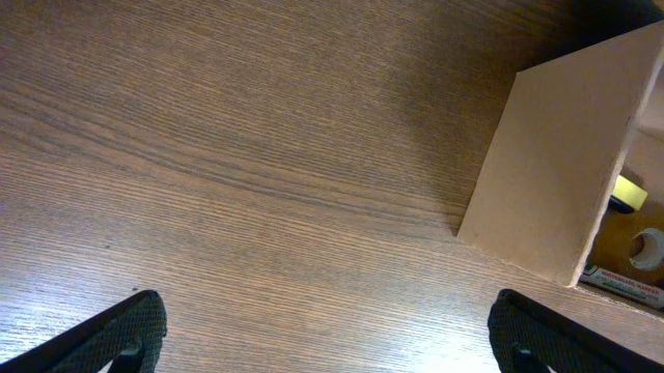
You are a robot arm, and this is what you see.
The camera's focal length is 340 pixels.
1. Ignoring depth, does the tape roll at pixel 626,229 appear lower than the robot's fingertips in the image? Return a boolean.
False.
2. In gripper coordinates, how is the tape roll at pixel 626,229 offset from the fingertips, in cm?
Right 23.7 cm / down 7.7 cm / forward 15.6 cm.
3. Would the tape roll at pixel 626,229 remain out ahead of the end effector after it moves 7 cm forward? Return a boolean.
True
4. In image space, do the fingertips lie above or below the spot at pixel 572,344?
Above.
